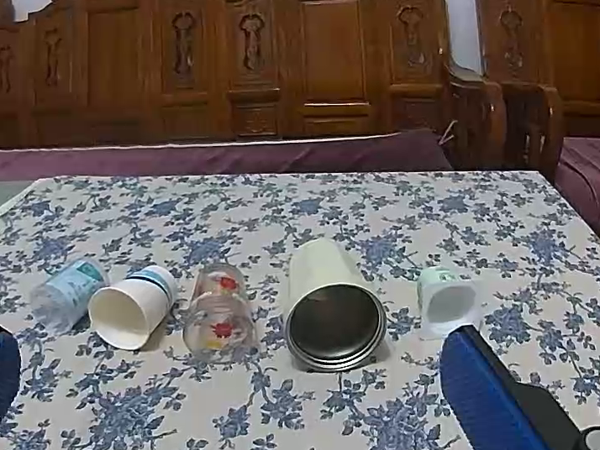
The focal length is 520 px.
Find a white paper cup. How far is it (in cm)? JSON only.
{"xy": [128, 310], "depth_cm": 49.2}
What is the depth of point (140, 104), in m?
1.665
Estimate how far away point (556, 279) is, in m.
0.523
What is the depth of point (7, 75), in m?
1.779
